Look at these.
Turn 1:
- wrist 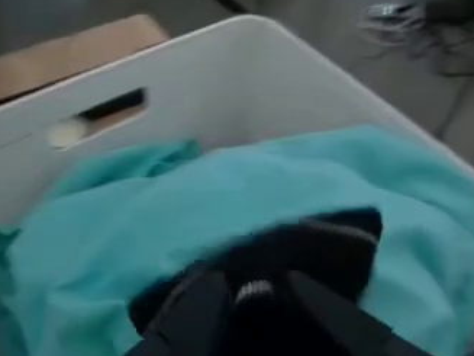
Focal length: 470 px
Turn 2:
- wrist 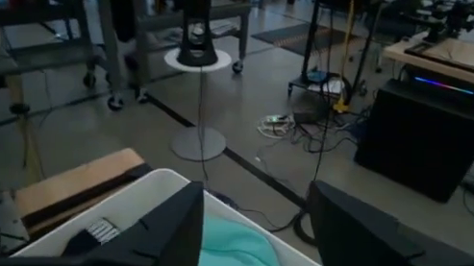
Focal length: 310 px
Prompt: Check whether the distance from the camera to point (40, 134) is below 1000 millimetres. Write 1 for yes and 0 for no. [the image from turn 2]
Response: 0

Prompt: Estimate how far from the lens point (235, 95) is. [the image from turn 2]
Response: About 2826 millimetres from the camera.

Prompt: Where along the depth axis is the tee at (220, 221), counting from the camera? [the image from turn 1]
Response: 253 millimetres, roughly.

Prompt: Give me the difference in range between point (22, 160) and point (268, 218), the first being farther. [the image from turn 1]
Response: 51 millimetres farther.

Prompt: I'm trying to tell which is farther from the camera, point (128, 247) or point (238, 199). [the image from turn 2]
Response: Point (238, 199) is more distant.

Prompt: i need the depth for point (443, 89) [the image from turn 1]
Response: Its depth is about 1946 millimetres.

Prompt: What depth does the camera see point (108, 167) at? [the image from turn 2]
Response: 787 millimetres.

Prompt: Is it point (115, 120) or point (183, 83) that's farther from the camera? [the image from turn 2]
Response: Point (183, 83), I'd say.

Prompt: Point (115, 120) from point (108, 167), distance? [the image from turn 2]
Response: ~1671 millimetres

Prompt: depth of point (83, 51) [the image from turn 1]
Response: Around 663 millimetres.

